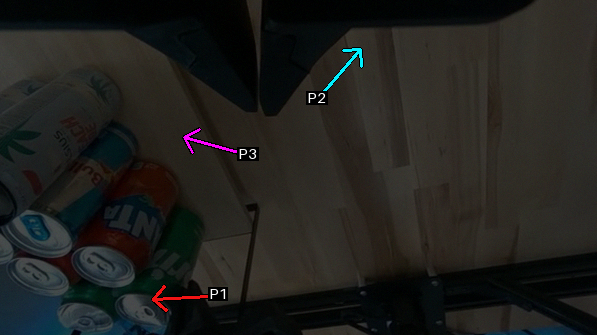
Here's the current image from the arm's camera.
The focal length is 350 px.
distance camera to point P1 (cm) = 31.6
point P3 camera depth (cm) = 36.0
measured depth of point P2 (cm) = 34.8
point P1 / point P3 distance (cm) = 16.1
